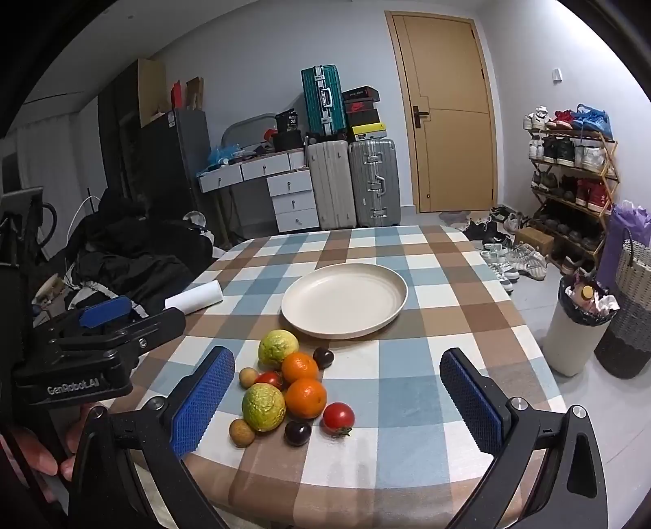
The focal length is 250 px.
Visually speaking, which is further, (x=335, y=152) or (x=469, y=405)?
(x=335, y=152)

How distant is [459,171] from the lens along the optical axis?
209.0 centimetres

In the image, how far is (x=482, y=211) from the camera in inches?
87.14

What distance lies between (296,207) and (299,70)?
139.5cm

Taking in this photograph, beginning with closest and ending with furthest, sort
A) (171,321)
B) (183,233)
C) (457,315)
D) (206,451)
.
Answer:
(171,321)
(206,451)
(457,315)
(183,233)

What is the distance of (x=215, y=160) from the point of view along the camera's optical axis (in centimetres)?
188.1

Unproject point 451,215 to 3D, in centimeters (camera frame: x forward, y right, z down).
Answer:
(220.0, 110.3, -63.9)

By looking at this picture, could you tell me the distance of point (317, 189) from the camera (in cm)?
183.3

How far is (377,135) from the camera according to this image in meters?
1.70

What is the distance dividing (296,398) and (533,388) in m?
0.27

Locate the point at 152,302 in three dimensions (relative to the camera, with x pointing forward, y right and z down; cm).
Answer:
(64.5, -59.7, 6.6)

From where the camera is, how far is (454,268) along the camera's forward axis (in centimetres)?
46.1

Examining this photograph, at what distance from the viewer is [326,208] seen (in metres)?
1.91

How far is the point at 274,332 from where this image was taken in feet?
0.97

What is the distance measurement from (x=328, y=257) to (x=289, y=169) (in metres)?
1.50

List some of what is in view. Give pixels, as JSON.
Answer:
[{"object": "cream plate", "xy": [309, 324]}]

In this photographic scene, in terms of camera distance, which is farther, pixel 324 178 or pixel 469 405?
pixel 324 178

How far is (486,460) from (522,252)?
1.42 m
